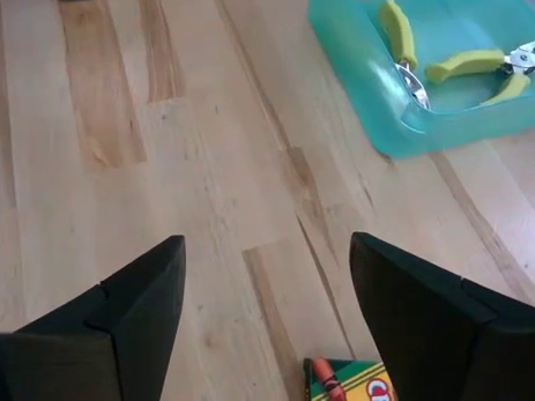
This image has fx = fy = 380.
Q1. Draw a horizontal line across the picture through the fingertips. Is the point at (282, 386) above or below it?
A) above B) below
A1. B)

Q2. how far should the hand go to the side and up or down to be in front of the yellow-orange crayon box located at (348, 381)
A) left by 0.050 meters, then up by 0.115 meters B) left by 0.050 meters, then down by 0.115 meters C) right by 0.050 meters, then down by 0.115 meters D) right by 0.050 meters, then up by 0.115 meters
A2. C)

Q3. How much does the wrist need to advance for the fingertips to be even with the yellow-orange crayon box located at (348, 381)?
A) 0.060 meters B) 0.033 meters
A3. A)

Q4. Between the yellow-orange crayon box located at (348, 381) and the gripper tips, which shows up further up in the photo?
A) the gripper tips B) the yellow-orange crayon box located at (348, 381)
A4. A)

